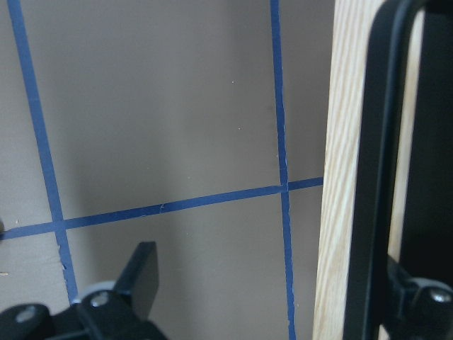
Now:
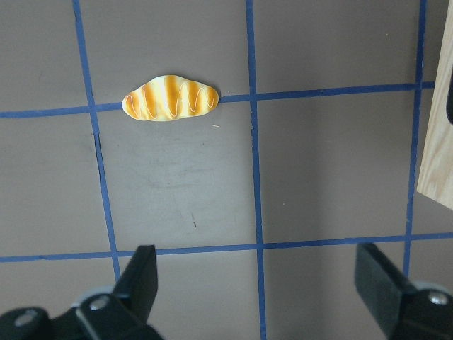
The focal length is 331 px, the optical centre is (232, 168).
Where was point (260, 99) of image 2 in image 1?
[70, 227]
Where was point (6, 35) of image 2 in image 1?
out of view
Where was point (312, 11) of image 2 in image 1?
[134, 103]
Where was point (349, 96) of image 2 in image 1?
[200, 209]
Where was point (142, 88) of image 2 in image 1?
out of view
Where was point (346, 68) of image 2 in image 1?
[192, 174]
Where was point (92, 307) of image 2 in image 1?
on the gripper
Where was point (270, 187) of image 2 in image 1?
out of view
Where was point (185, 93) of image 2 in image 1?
out of view
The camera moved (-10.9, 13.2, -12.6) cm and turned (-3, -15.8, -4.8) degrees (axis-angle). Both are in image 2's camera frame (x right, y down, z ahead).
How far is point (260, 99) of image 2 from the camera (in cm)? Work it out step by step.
In image 1: (70, 227)
Lens distortion: small
Without the rotation = (70, 227) rotated by (3, 15.8, 4.8) degrees = (169, 196)
Disparity in y = 196 − 99 = 97 px
Pixels from centre = 196 − 168 = 28 px
Depth = (focal length × move down − pixels from centre × move ahead) ÷ disparity = (331 × 13.2 − 28 × (-12.6)) ÷ 97 = (4369.2 − (-352.8)) ÷ 97 = 4722 ÷ 97 = 48.7 cm
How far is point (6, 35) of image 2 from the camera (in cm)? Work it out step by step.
In image 1: out of view, so can't triangulate
Depth by eye ≈ 46.9 cm
